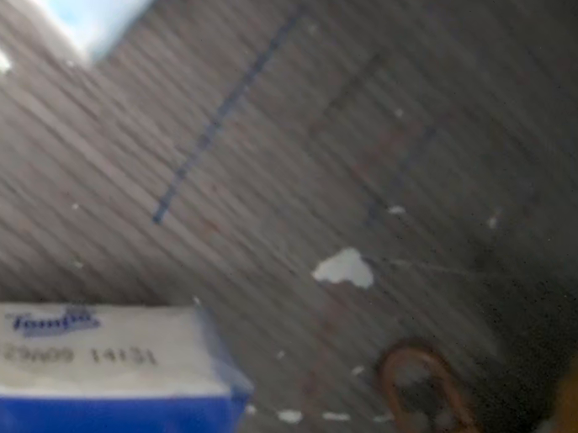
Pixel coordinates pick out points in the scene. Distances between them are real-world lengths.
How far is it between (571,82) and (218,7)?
60 millimetres

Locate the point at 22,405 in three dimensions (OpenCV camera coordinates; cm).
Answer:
(-2.9, 2.0, 6.0)

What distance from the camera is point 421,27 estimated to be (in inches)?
3.97

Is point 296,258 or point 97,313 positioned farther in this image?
point 296,258

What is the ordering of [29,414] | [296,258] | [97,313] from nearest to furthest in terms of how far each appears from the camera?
[29,414] < [97,313] < [296,258]

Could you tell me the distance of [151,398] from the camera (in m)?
0.066

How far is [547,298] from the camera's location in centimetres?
12.7

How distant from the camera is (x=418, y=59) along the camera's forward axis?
0.102 m

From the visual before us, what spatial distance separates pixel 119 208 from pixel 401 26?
51 millimetres

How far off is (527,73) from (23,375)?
0.091 m

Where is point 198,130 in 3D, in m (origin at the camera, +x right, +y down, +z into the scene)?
(-0.014, -0.013, 0.090)

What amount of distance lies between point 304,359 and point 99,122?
55 mm

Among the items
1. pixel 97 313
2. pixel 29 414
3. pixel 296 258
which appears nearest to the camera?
pixel 29 414

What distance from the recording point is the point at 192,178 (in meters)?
0.092

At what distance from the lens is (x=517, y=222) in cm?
11.9

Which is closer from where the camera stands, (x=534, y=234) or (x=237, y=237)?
(x=237, y=237)

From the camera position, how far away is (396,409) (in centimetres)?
12.0

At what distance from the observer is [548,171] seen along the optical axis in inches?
4.66

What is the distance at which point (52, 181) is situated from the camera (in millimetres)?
83

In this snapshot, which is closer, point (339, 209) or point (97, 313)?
point (97, 313)

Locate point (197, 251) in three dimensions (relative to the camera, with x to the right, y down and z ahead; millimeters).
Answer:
(-15, 6, 97)

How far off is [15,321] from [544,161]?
91 mm

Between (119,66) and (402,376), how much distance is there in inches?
2.92
